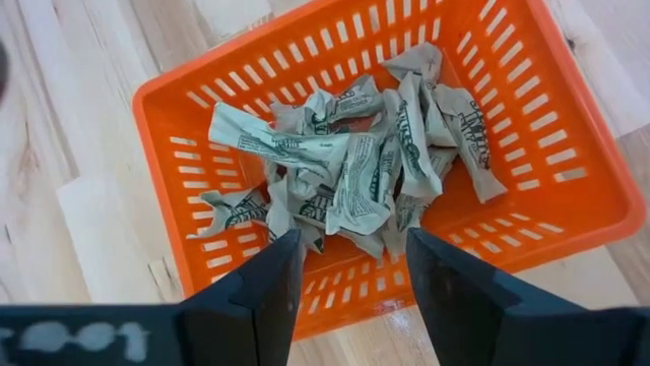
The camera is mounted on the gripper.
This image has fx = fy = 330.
Q: left/right distance from the fingertips to the orange bin located at column 569, row 153
A: Right by 0.073 m
Q: In the camera's picture, would you move the gripper up or down to point at the orange bin located at column 569, row 153?
A: Up
Q: Find the depth of the orange bin located at column 569, row 153.
A: 0.112 m
